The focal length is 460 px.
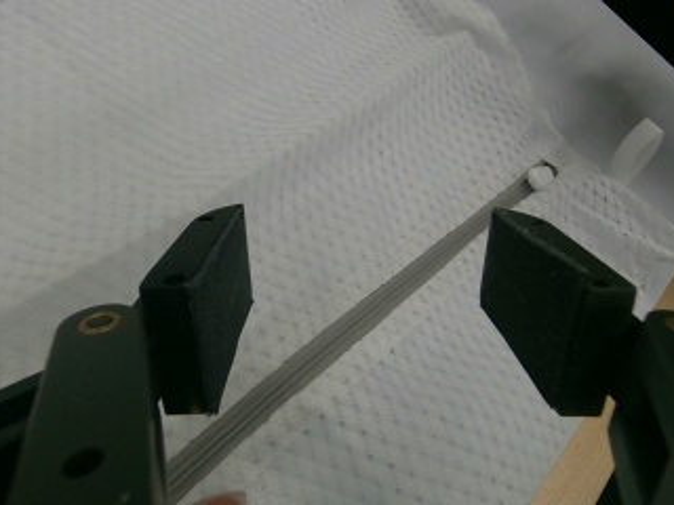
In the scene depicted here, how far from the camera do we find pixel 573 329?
0.080 metres

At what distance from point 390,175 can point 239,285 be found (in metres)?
0.123

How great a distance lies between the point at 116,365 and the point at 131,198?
0.115 meters

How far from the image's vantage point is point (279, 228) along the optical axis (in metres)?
0.177

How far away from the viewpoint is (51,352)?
0.214ft

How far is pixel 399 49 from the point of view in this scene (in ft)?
0.815

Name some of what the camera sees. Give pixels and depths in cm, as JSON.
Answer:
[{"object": "grey zipper", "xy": [354, 320], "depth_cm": 17.1}]

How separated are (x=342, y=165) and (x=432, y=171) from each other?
0.149 feet

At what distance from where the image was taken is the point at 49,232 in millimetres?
149

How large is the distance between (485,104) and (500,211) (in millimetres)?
152

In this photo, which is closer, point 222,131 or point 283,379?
point 283,379

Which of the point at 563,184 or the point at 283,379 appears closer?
the point at 283,379

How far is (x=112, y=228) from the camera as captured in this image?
156 mm

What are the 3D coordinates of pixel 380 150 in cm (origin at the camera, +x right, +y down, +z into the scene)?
(2.0, -4.6, 20.8)

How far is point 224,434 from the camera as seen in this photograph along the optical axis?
139mm

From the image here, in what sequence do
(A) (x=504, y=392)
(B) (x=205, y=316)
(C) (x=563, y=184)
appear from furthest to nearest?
(C) (x=563, y=184) > (A) (x=504, y=392) > (B) (x=205, y=316)

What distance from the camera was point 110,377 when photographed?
6.0 centimetres

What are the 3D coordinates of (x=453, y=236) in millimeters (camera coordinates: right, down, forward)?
(52, -7, 203)
